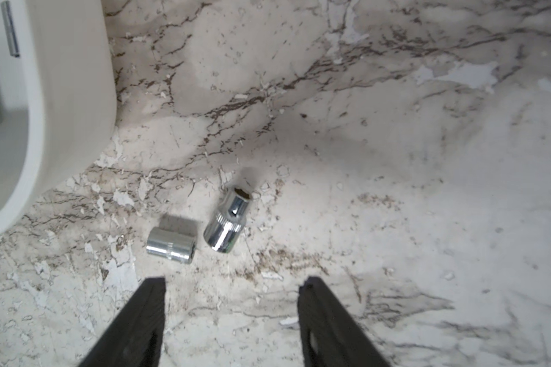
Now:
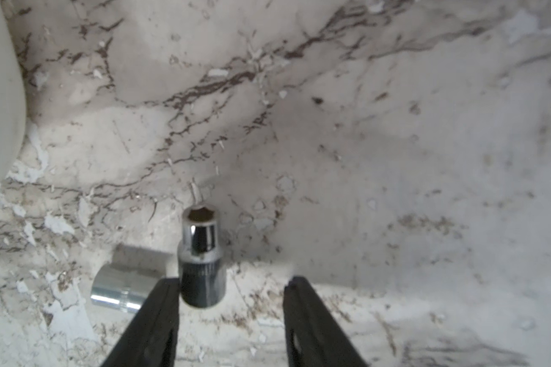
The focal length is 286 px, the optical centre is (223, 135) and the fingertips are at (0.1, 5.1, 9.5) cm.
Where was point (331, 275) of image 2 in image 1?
[313, 237]
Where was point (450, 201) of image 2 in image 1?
[390, 184]
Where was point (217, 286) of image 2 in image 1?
[235, 246]
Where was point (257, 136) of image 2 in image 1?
[265, 138]
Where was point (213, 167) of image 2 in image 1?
[234, 158]
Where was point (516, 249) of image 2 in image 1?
[435, 219]
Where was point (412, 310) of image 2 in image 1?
[371, 265]
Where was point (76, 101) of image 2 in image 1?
[147, 112]
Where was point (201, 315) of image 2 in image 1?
[221, 270]
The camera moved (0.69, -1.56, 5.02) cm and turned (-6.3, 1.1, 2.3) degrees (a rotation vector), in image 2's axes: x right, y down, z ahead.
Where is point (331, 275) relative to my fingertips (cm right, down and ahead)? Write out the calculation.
Same point in image 1: (313, 237)
Lens distortion: small
Without the rotation = (313, 237) rotated by (6.3, -1.1, -2.3) degrees = (308, 199)
Disparity in y = 199 - 275 = -76 px
Pixels from centre = 199 - 135 = 64 px
Depth = (focal length × move down - pixels from centre × move ahead) / disparity = (286 × (-1.56) - 64 × 5.02) / (-76) = (-446.16 - 321.28) / (-76) = -767.44 / (-76) = 10.1 cm
Right of the camera ≈ 3.8 cm
Down from the camera ≈ 4.6 cm
Offset = (right, down, depth) - fingertips = (3.8, 4.6, 10.1) - (0.1, 5.1, 9.5) = (3.7, -0.5, 0.6) cm
Between the fingers? maybe
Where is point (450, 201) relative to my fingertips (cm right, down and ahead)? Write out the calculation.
Same point in image 1: (390, 184)
Lens distortion: small
Without the rotation = (390, 184) rotated by (6.3, -1.1, -2.3) degrees = (382, 145)
Disparity in x = 382 - 450 = -68 px
Pixels from centre = 382 - 223 = 159 px
Depth = (focal length × move right - pixels from centre × move ahead) / disparity = (286 × 0.69 - 159 × 5.02) / (-68) = (197.34 - 798.18) / (-68) = -600.84 / (-68) = 8.8 cm
Right of the camera ≈ 7.1 cm
Down from the camera ≈ 1.9 cm
Offset = (right, down, depth) - fingertips = (7.1, 1.9, 8.8) - (0.1, 5.1, 9.5) = (7.0, -3.2, -0.7) cm
Between the fingers? no
